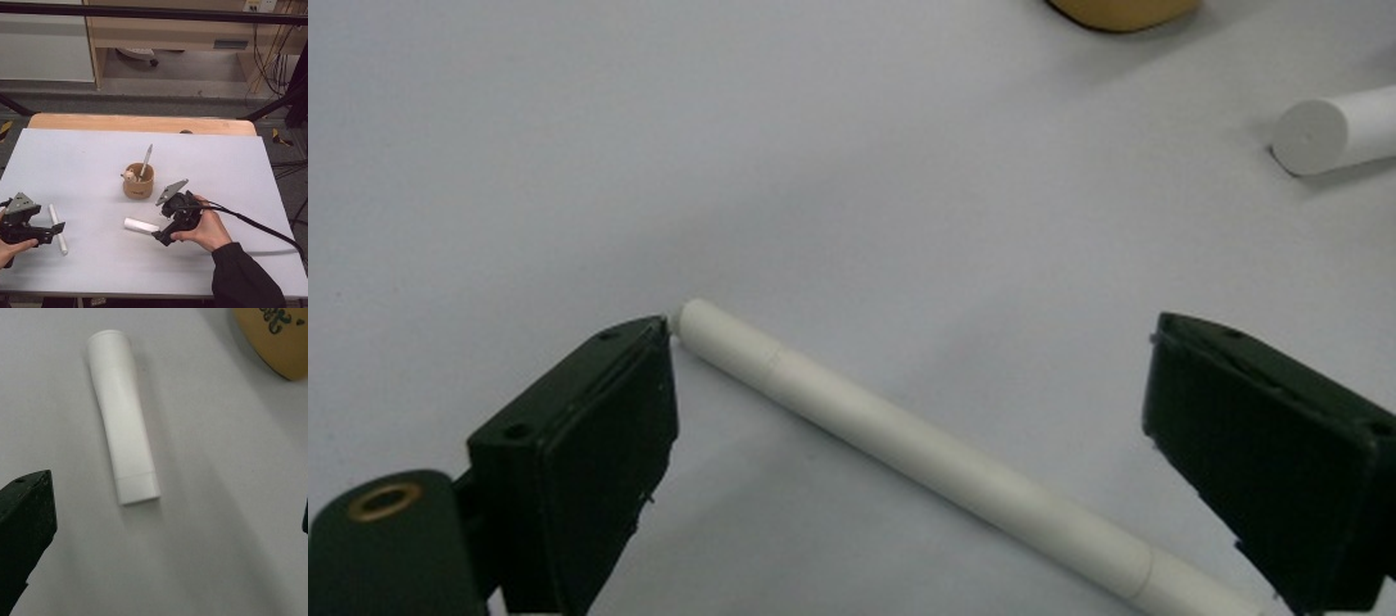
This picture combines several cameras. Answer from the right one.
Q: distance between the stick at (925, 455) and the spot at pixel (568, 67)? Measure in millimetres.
Roughly 182 millimetres in a straight line.
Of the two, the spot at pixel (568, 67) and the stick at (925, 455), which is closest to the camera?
Looks like the stick at (925, 455).
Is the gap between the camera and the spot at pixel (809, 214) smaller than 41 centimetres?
yep
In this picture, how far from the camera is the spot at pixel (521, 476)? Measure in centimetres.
Estimated at 5.8 centimetres.
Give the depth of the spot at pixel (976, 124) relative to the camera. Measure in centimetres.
19.5 centimetres, roughly.
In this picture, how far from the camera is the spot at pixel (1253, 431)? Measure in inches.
The depth is 2.8 inches.
